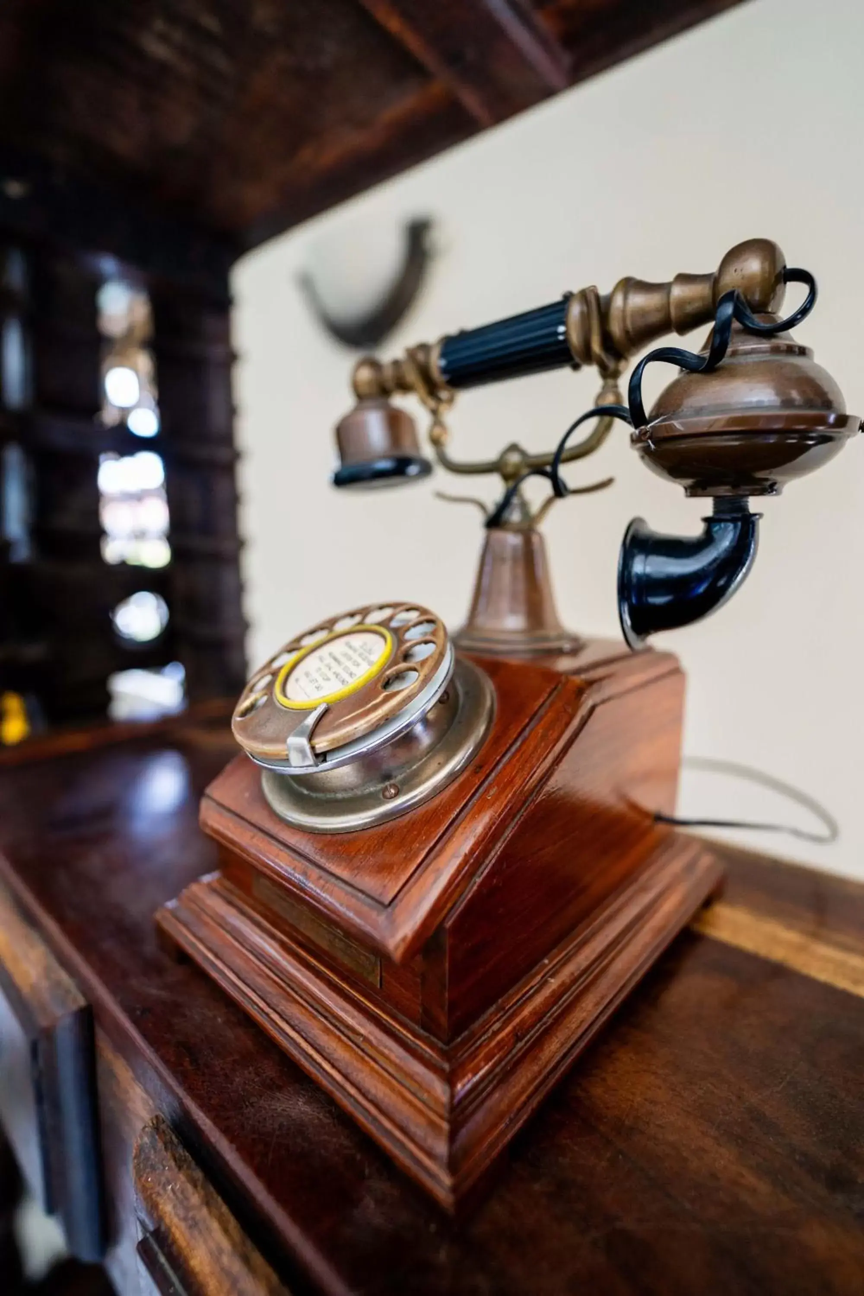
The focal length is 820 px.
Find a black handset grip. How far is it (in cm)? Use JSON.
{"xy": [508, 347], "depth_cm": 33.4}
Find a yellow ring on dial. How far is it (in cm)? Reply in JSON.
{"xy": [337, 691], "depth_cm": 28.6}
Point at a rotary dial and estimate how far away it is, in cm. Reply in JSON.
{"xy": [344, 686], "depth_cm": 28.7}
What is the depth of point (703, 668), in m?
0.472
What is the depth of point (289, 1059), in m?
0.270
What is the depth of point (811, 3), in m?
0.381
